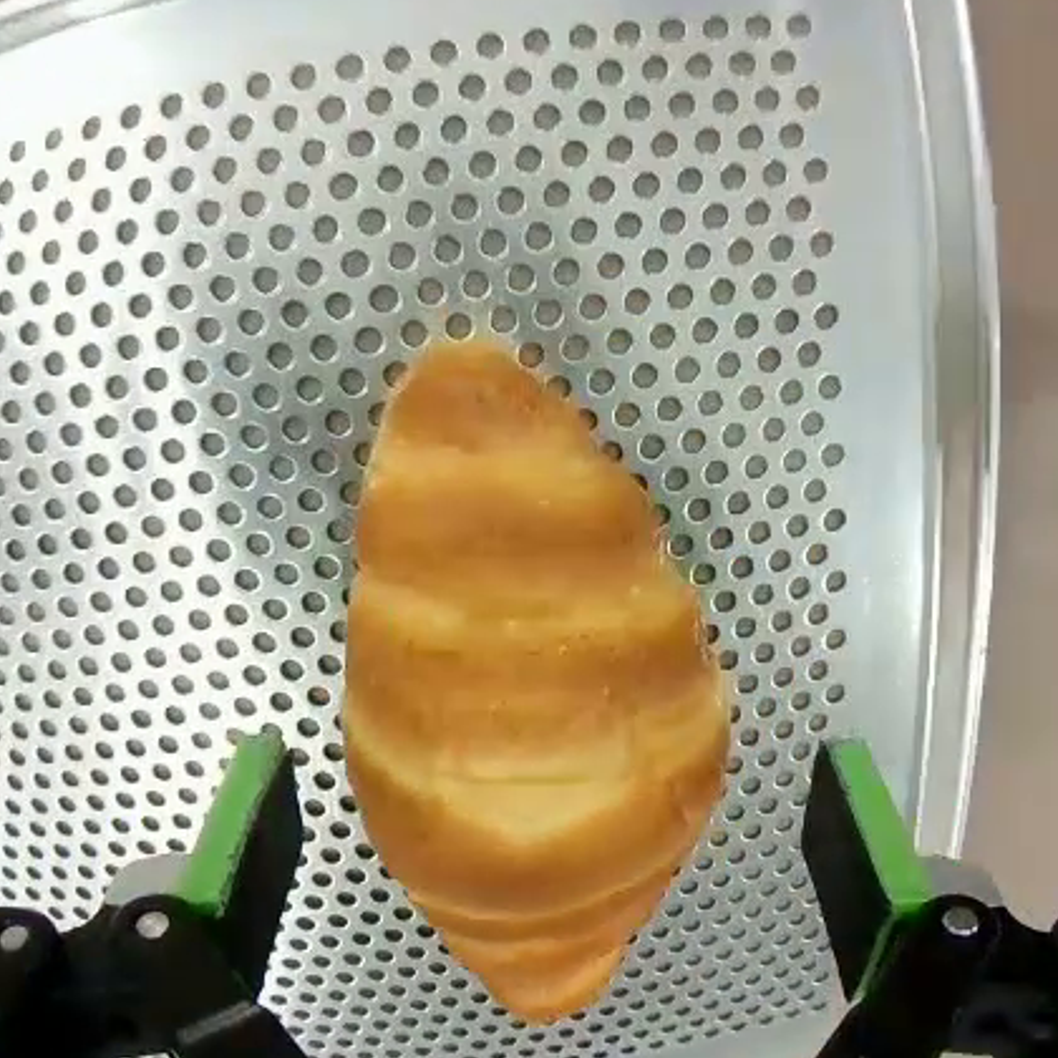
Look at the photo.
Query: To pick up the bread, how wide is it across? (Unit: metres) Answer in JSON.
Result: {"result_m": 0.063}
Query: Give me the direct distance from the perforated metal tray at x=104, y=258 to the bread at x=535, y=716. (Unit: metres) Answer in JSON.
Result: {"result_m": 0.111}
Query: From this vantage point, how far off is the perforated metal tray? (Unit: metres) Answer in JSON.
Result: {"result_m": 0.149}
